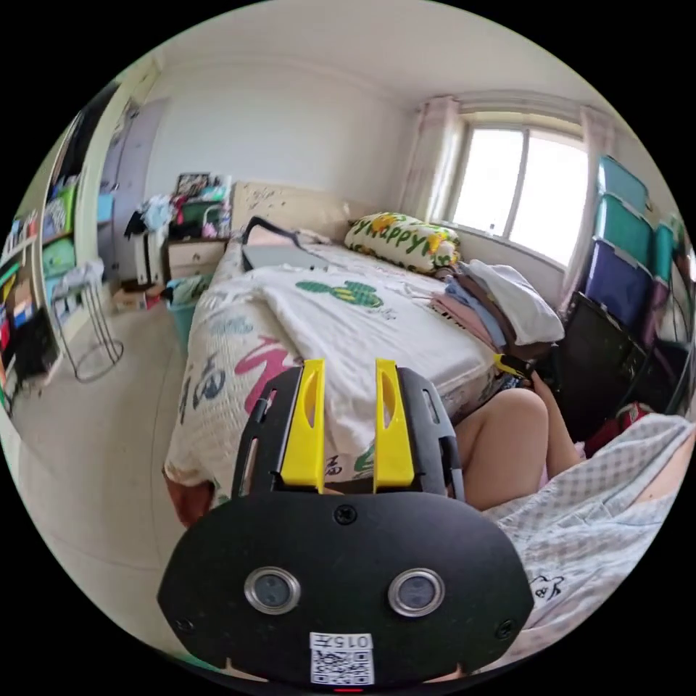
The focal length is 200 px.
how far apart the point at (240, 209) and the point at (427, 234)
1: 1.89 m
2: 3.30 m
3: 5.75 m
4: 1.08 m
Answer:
1
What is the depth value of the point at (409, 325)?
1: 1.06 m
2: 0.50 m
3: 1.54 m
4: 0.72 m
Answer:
2
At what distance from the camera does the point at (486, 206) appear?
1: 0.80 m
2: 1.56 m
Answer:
2
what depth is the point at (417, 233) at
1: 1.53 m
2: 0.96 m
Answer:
1
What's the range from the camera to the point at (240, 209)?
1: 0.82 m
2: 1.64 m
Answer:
2
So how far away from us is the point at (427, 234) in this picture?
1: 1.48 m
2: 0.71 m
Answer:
1
